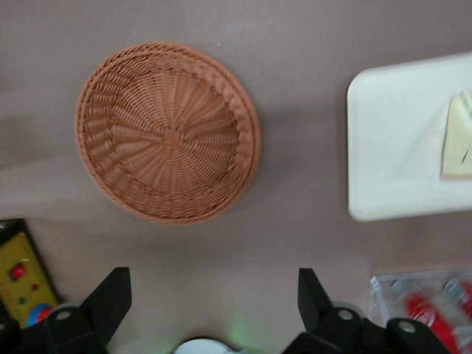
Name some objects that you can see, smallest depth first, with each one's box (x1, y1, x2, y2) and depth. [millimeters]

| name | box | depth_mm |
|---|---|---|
| white cutting board | [347, 52, 472, 221] | 470 |
| brown wicker basket | [76, 42, 261, 225] | 482 |
| red bottle | [392, 280, 460, 354] | 534 |
| yellow control box | [0, 220, 59, 328] | 566 |
| clear plastic container | [367, 268, 472, 354] | 588 |

